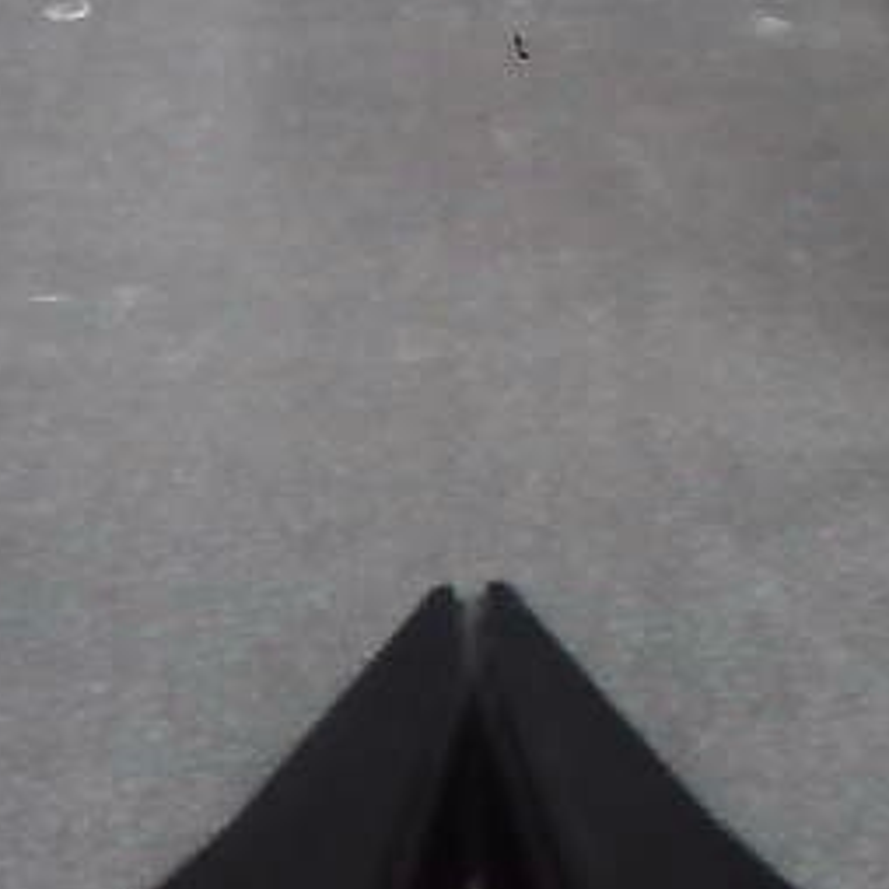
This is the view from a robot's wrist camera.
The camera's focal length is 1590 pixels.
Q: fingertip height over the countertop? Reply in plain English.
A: The tool tip's height over the countertop is 11.9 cm.
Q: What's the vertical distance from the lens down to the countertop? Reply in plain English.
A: The camera is 21.1 cm above the countertop.
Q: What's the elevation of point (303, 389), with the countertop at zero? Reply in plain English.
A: Measured up from the countertop, point (303, 389) is at 0.0 cm.
